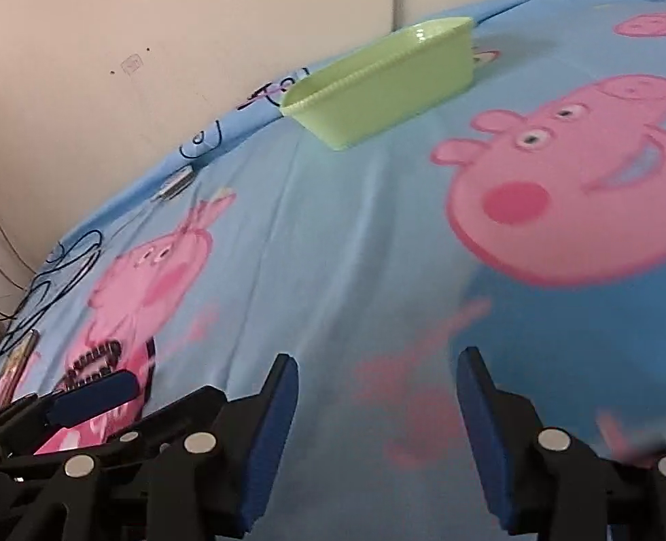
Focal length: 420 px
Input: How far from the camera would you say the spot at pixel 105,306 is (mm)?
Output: 363 mm
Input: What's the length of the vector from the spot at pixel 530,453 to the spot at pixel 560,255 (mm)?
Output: 93 mm
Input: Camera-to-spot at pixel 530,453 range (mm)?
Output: 72 mm
